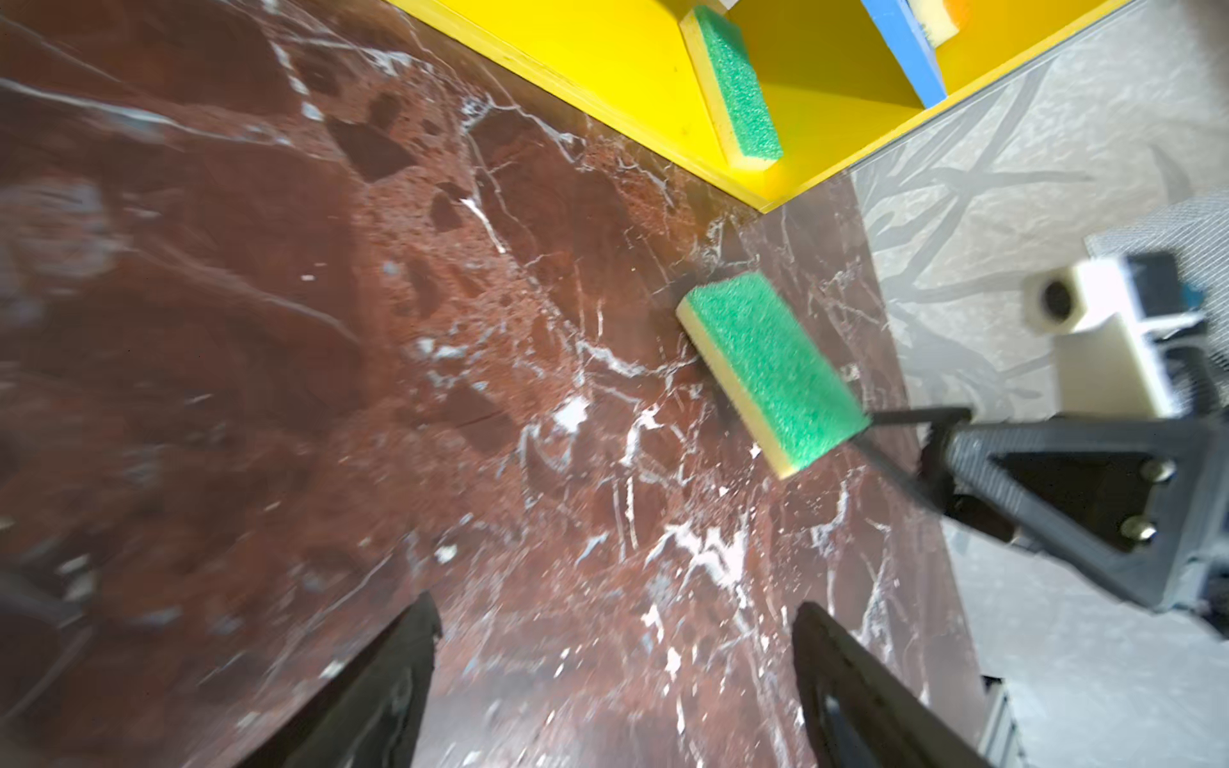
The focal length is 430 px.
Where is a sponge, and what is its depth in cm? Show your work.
Pixel: (795, 404)
Edges: (716, 283), (826, 453)
Apparent size = √((826 − 716)² + (453 − 283)²) = 202 px
Actual size ≈ 11.4 cm
Depth = focal length × actual size / apparent size = 430 × 11.4 / 202 = 24.3 cm
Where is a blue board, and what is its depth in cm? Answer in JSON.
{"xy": [906, 54], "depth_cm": 25.6}
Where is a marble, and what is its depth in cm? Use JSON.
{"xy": [356, 382], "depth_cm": 14.9}
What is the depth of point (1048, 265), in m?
0.54
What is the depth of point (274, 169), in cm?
14.7
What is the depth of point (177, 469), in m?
0.12
